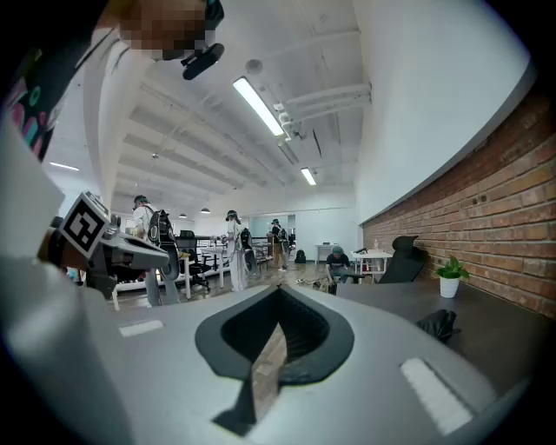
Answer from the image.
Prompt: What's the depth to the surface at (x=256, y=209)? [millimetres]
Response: 5113 millimetres

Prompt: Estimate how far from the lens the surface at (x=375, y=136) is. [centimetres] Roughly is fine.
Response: 136 centimetres

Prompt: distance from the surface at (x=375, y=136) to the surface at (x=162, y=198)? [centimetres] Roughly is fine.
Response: 718 centimetres

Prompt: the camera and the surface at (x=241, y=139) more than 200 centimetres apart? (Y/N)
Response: Y

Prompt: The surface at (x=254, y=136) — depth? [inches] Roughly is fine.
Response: 105 inches

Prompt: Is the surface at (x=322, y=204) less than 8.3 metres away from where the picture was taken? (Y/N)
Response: Y

